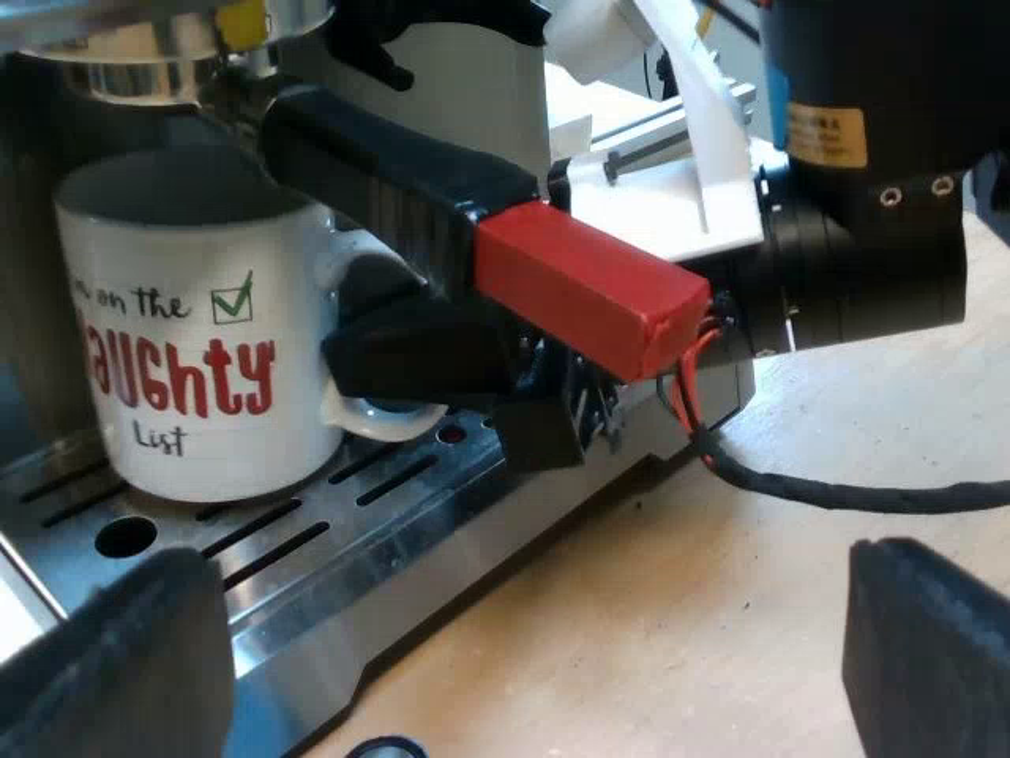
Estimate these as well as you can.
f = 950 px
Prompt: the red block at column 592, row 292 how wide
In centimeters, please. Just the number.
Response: 2.4

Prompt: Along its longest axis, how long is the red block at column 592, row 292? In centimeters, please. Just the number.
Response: 5.0

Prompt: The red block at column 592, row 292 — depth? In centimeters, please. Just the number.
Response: 17.9

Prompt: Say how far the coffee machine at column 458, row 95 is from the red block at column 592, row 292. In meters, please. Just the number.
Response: 0.241

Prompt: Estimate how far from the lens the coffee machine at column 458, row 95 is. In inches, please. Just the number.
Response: 15.4

